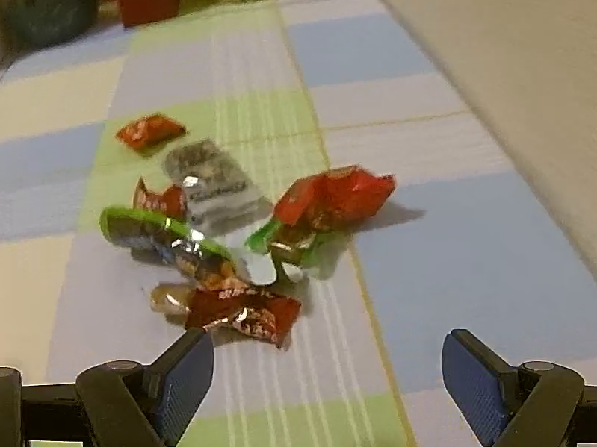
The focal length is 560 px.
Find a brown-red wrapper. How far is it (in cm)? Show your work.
Pixel: (334, 199)
Edges: (276, 217), (394, 181)
Size in pixels = sqrt((394 - 276)**2 + (217 - 181)**2) = 123 px
Physical size ~ 6.9 cm
Distance from the camera = focal length * physical size / size in pixels = 560 * 6.9 / 123 = 31.4 cm
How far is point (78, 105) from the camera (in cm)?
49.1
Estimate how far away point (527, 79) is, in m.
0.326
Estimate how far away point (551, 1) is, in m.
0.277
